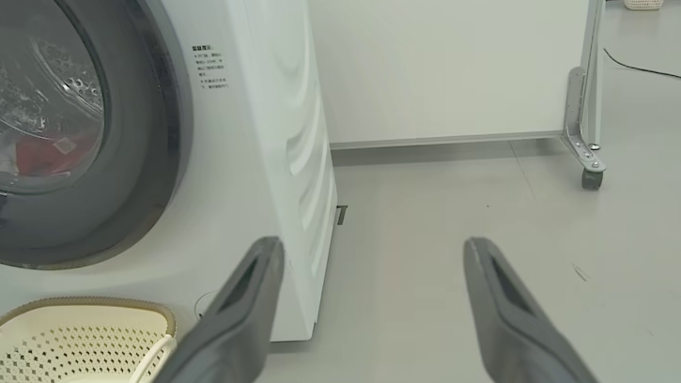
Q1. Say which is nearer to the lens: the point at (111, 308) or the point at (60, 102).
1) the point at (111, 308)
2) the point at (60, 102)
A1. 2) the point at (60, 102)

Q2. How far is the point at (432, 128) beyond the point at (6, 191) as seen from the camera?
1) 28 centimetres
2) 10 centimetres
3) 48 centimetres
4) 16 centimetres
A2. 3) 48 centimetres

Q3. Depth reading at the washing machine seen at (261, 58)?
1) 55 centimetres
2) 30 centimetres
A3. 1) 55 centimetres

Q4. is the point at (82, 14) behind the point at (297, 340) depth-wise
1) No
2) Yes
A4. 1) No

